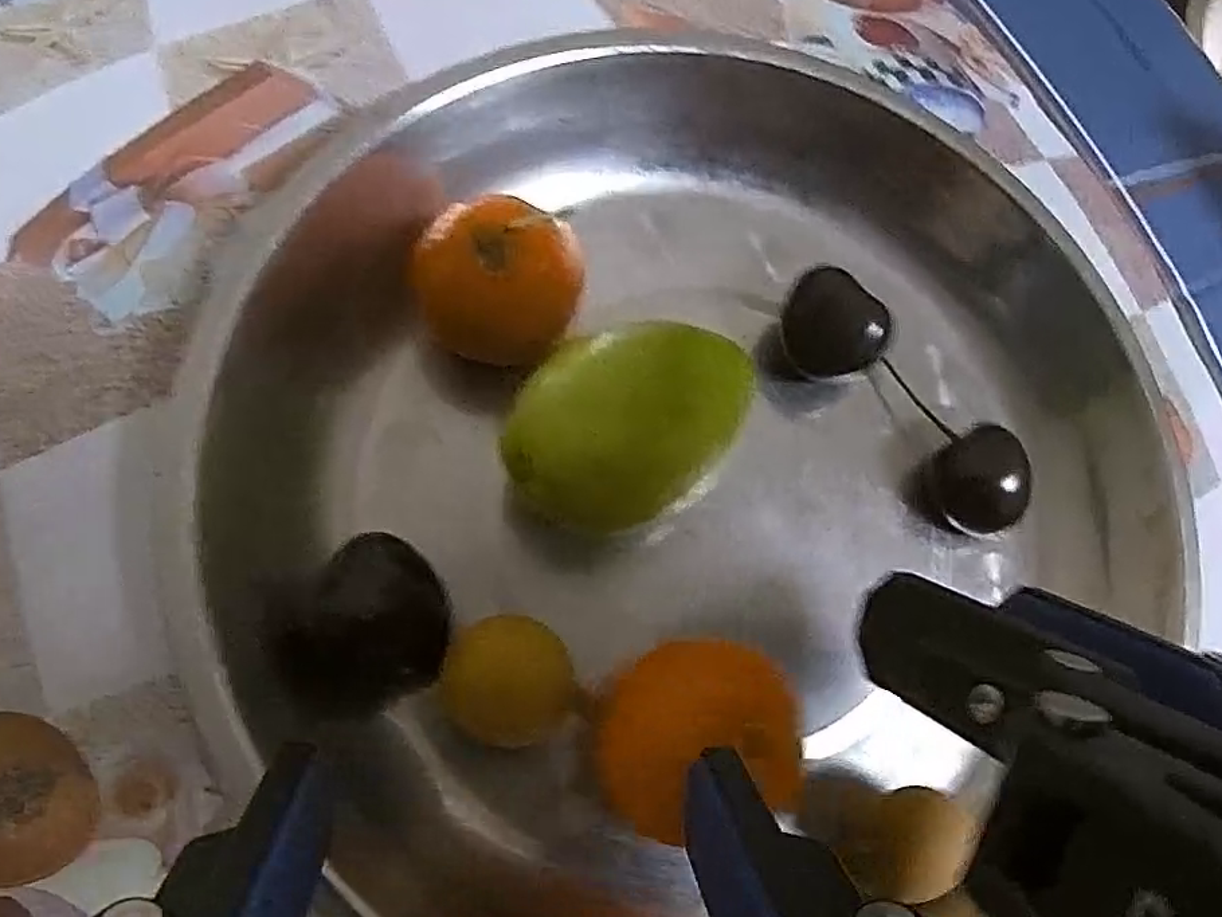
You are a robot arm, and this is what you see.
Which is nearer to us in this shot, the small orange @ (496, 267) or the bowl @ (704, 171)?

The small orange

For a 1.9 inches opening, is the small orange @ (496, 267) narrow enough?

Yes

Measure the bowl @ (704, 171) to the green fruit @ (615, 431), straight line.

3.8 inches

